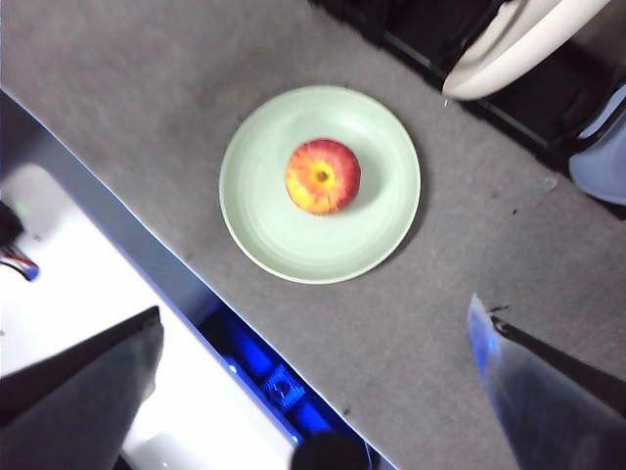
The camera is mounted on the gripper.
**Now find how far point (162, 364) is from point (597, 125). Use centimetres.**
approximately 47.1 cm

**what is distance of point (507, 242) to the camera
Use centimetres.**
approximately 42.6 cm

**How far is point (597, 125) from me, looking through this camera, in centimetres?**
approximately 41.5 cm

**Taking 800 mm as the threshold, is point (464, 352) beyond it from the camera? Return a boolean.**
false

